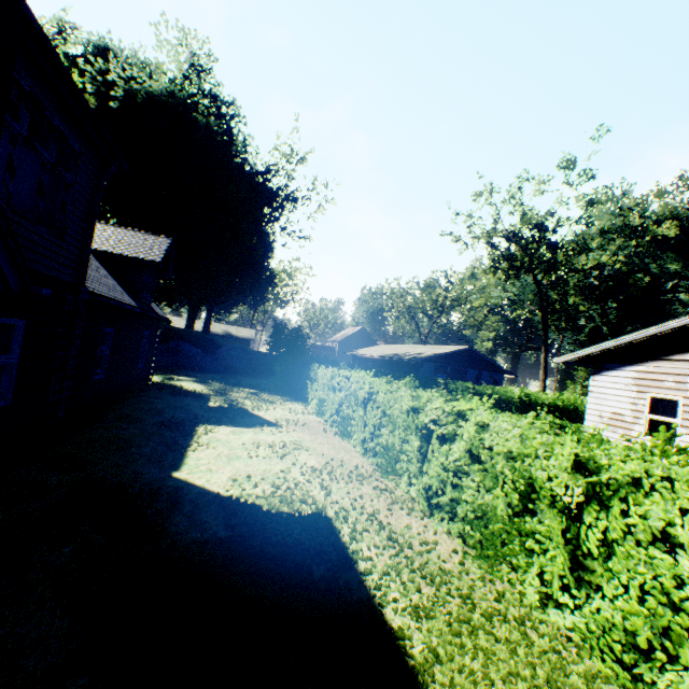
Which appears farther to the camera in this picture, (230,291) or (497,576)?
(230,291)

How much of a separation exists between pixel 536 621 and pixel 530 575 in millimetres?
610

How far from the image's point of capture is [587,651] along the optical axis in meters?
3.88

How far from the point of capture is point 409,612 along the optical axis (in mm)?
4059

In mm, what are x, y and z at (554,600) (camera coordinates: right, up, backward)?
(2907, -3531, -4758)

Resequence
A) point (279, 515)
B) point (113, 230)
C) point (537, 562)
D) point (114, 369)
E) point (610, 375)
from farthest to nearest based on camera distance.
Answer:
point (113, 230) → point (610, 375) → point (114, 369) → point (279, 515) → point (537, 562)

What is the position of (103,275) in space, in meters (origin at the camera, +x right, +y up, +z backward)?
(-8.30, 2.40, -11.88)

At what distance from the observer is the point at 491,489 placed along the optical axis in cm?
550

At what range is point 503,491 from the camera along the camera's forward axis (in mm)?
5238

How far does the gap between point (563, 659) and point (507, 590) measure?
1111mm

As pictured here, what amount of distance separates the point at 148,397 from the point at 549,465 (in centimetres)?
1405

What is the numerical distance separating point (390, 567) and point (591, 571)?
8.52ft

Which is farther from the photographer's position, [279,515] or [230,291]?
[230,291]

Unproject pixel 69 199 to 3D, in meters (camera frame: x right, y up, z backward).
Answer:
(-5.92, 3.12, -7.41)

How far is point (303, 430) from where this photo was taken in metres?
12.7

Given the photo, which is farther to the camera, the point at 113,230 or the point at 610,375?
the point at 113,230

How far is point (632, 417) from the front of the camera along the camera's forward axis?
12.4 m

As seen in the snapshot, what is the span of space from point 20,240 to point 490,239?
139ft

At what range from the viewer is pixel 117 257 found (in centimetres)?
1372

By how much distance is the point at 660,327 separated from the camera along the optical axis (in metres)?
11.6

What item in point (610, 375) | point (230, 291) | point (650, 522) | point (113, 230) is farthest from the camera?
point (230, 291)

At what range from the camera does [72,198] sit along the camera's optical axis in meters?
7.46

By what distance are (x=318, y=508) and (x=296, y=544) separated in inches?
53.3
